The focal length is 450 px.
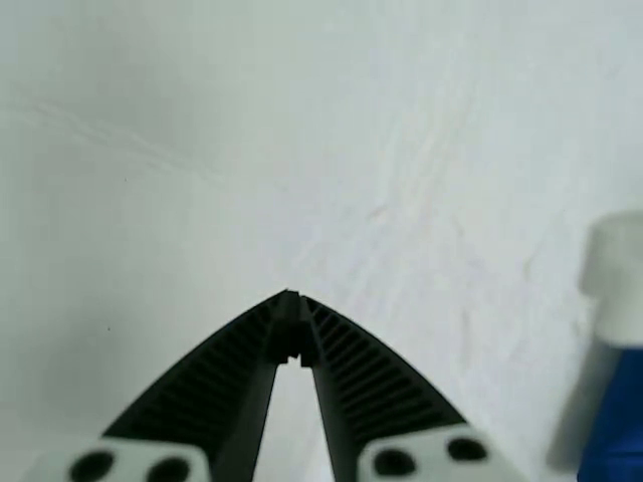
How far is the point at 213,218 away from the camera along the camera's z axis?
254 mm

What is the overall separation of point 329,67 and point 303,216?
83 millimetres

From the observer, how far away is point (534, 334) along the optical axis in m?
0.242

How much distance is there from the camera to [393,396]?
91 millimetres

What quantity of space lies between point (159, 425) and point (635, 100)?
27.4 cm

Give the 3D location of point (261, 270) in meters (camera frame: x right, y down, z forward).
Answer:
(-0.033, 0.016, 0.252)

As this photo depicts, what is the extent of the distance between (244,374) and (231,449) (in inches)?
0.71

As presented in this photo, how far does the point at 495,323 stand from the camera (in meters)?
0.244

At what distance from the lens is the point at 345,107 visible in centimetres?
25.0

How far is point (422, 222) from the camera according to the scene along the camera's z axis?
24.7cm

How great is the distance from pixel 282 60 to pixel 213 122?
0.051 m

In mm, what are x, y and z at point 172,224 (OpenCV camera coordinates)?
(-84, -10, 255)

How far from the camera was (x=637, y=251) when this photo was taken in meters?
0.240

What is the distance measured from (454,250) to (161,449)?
199mm

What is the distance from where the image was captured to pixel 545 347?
24.2cm

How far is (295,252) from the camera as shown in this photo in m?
0.251

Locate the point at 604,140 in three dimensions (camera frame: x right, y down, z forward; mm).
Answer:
(150, -54, 241)

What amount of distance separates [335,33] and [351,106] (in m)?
0.041
